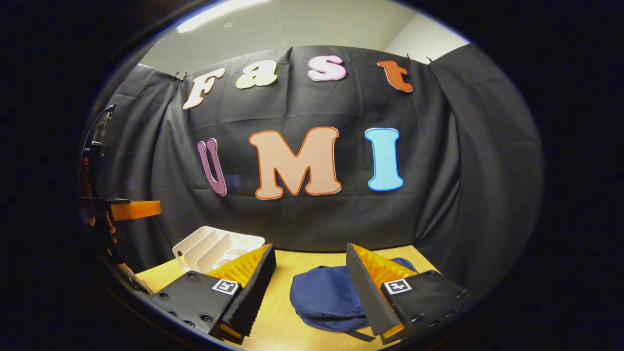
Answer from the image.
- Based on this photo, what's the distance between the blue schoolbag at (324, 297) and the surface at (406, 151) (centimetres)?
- 67.5 cm.
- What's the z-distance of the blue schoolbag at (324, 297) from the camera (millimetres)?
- 281 mm.
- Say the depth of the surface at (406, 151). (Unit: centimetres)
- 57.6 cm.
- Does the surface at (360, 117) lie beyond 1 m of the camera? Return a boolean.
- False
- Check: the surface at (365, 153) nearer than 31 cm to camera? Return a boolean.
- False
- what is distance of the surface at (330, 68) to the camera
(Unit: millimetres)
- 566 mm.
